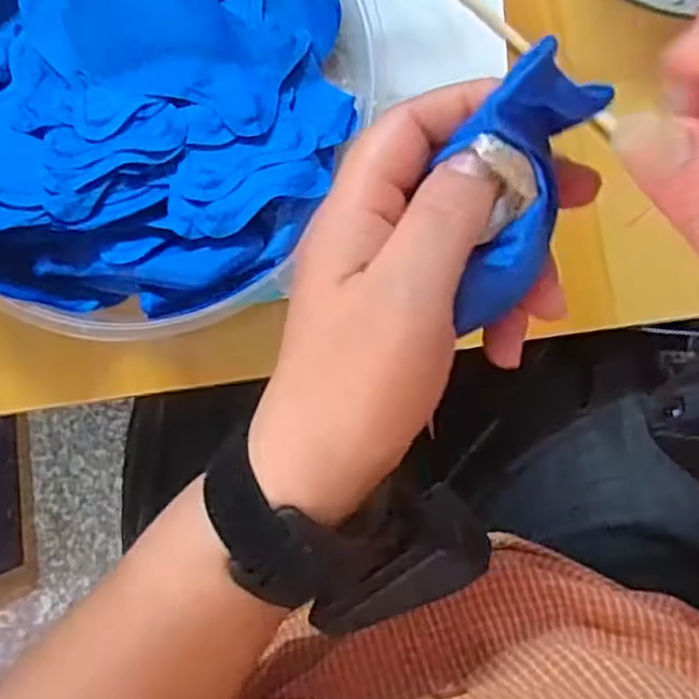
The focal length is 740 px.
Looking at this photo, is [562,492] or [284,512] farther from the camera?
[562,492]

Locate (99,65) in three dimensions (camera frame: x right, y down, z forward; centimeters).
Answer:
(-12.1, -13.8, 34.4)

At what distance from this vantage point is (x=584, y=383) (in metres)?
0.407

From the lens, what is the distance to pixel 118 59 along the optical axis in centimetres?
34.5

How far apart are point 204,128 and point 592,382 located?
241mm

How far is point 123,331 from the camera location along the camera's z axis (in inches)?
12.90

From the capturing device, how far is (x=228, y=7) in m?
0.357

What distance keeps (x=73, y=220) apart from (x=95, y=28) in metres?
0.102

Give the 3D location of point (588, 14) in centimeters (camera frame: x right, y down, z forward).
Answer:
(12.2, -17.2, 38.2)

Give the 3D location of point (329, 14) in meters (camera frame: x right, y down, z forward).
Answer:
(-0.010, -0.164, 0.356)

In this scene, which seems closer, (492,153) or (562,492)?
(492,153)

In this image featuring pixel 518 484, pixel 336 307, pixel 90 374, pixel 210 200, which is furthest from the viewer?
pixel 518 484

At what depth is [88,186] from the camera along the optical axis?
1.078 ft

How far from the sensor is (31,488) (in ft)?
2.689

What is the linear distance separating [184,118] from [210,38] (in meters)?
0.047

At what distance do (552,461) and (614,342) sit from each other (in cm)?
7.1

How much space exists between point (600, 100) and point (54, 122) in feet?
0.790

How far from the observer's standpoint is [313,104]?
351 mm

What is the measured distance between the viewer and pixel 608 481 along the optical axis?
39.7 centimetres

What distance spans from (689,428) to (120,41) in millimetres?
302

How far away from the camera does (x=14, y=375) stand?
36.6 centimetres

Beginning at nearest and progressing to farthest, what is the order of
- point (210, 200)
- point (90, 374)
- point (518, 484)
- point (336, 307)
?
point (336, 307), point (210, 200), point (90, 374), point (518, 484)
